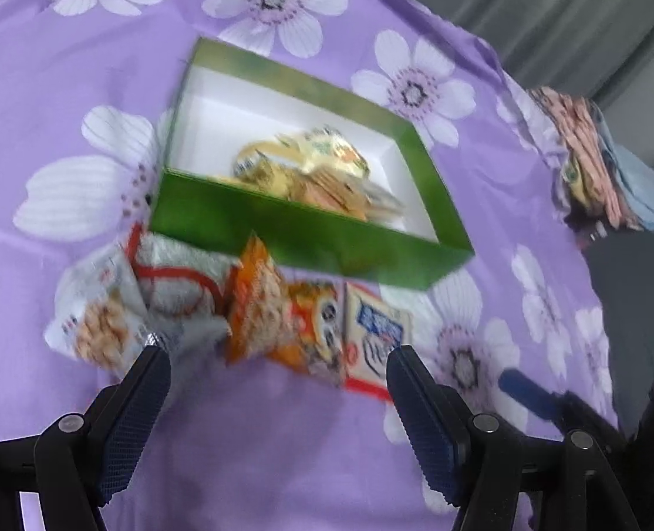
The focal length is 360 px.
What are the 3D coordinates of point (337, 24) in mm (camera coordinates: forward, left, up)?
(502, -29, 396)

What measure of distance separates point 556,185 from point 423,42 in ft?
1.566

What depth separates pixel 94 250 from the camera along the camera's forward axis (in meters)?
0.199

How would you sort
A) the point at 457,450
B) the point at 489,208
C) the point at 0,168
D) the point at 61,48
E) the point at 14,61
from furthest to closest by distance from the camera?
the point at 489,208, the point at 61,48, the point at 14,61, the point at 0,168, the point at 457,450

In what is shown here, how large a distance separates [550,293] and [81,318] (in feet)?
2.424

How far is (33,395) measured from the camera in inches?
5.20

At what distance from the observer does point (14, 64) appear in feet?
0.698

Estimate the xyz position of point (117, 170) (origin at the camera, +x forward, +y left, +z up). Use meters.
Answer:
(0.236, 0.158, 0.073)

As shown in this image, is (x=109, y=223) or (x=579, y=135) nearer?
(x=109, y=223)

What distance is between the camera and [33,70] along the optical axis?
22.4 centimetres

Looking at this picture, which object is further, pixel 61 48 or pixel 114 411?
pixel 61 48

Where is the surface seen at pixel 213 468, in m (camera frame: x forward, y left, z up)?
(0.169, 0.058, -0.113)

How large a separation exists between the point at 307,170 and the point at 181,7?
39.6 cm

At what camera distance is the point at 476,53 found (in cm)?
55.8

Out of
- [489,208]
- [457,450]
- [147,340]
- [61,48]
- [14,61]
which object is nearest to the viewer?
[457,450]

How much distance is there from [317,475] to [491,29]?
1294mm

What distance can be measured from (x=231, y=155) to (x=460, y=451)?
310mm

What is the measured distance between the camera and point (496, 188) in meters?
0.658

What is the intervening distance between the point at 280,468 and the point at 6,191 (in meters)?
0.260

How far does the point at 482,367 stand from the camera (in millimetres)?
351

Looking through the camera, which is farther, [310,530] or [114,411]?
[310,530]

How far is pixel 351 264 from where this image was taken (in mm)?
292

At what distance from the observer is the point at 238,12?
452 millimetres
